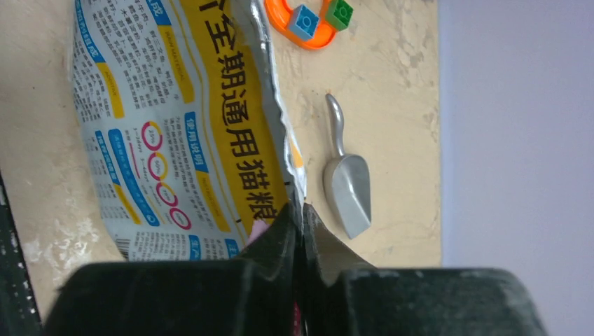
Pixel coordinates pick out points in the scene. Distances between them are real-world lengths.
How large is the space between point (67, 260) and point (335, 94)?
1.325ft

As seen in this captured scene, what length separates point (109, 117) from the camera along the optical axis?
0.197 metres

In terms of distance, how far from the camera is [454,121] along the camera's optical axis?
0.664 meters

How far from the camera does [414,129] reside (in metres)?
0.614

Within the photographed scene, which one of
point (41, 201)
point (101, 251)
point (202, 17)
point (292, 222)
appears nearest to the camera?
point (292, 222)

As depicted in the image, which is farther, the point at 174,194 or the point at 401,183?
the point at 401,183

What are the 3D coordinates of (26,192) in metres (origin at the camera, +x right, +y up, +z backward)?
(-0.260, -0.019, -0.283)

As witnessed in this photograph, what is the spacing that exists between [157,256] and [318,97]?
330mm

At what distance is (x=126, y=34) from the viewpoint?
0.546ft

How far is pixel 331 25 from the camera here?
0.444m

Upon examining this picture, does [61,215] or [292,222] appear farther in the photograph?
[61,215]

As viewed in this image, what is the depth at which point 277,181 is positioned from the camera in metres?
0.143

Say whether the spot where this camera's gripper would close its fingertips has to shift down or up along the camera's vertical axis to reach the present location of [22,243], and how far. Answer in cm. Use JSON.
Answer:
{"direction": "down", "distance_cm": 4.2}

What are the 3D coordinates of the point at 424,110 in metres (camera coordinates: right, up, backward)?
(0.254, 0.127, -0.629)

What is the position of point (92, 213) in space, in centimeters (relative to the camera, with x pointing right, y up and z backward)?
(-21.9, -4.3, -31.4)

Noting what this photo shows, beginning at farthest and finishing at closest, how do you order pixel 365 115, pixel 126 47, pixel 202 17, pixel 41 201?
pixel 365 115
pixel 41 201
pixel 126 47
pixel 202 17

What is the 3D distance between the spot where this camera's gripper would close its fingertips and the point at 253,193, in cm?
2.9

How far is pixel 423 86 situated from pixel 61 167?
0.607m

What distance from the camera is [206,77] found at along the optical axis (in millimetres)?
150

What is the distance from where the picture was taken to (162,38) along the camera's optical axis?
15.7cm

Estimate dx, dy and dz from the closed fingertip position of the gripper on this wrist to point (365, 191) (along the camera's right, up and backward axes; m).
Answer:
(0.106, -0.006, -0.357)

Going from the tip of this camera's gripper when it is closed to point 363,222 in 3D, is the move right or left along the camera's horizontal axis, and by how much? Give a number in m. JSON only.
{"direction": "right", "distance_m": 0.104}

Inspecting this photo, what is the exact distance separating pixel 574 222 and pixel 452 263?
10.37 inches

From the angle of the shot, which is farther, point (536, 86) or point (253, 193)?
point (536, 86)

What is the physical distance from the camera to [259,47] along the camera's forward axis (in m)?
0.127

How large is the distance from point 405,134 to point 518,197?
0.256 metres

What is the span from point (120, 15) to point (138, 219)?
13.6cm
